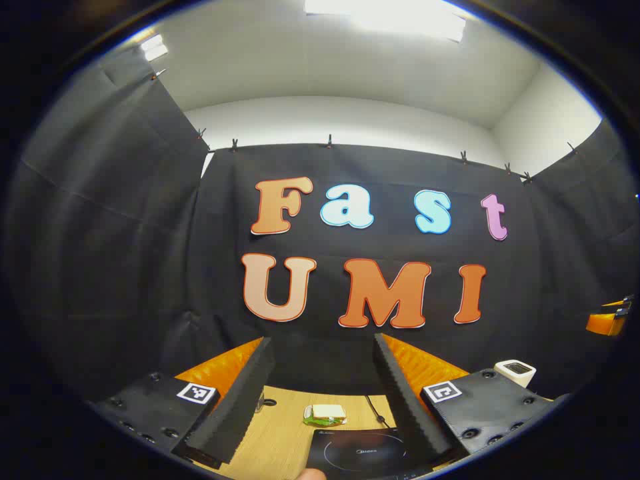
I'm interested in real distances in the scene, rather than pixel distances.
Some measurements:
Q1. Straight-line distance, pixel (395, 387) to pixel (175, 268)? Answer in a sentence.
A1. In the real scene, pixel (395, 387) and pixel (175, 268) are separated by 91.3 centimeters, point to point.

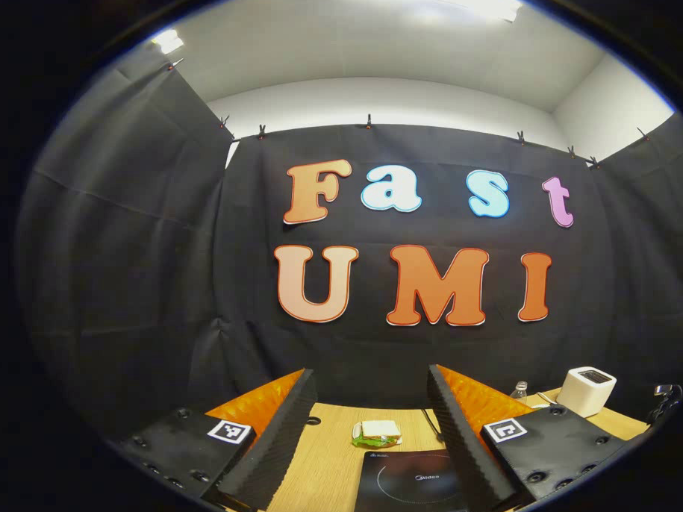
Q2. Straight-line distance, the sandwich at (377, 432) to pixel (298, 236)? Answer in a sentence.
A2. In the real scene, the sandwich at (377, 432) and pixel (298, 236) are separated by 78.2 centimeters, point to point.

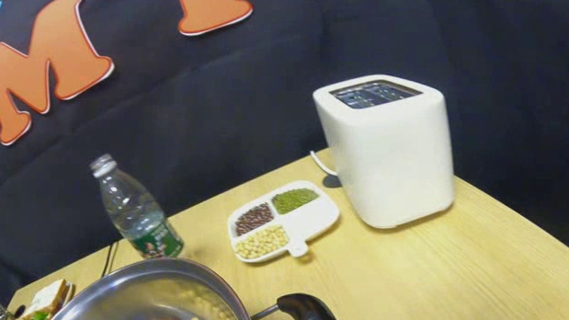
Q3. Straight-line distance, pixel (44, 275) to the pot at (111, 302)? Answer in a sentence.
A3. In the real scene, pixel (44, 275) and the pot at (111, 302) are separated by 64.4 centimeters, point to point.

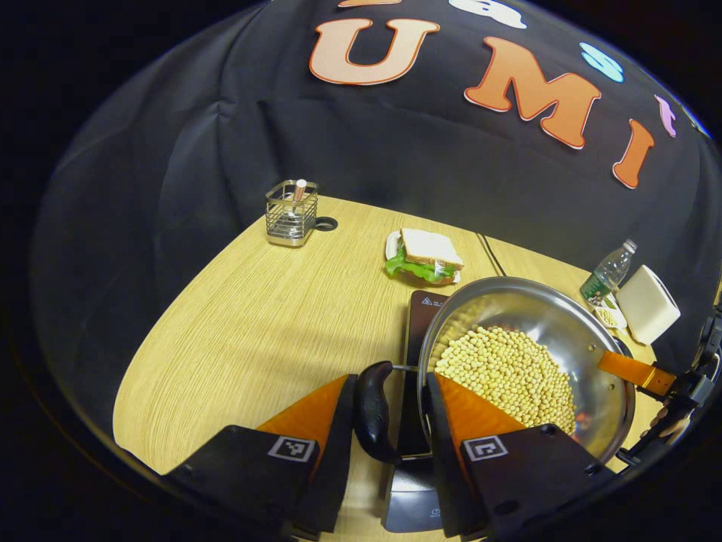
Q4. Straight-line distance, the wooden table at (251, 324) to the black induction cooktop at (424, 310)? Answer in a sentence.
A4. In the real scene, the wooden table at (251, 324) and the black induction cooktop at (424, 310) are separated by 21.4 centimeters, point to point.

